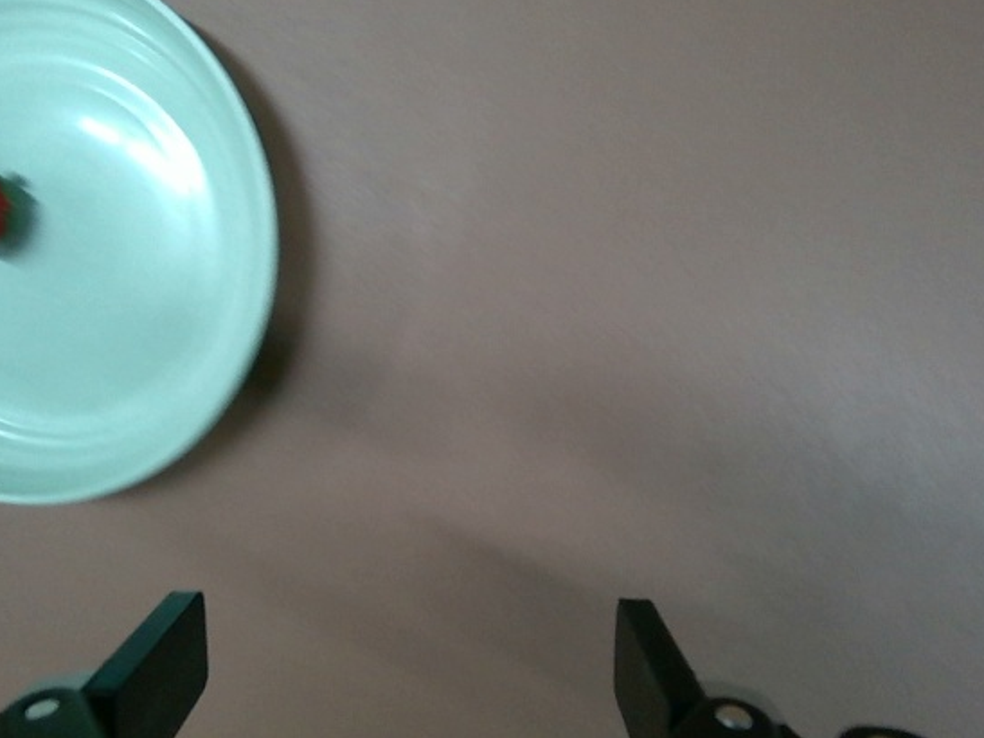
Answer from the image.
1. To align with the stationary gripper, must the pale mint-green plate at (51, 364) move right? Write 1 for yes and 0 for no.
1
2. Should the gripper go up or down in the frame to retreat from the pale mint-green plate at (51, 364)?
down
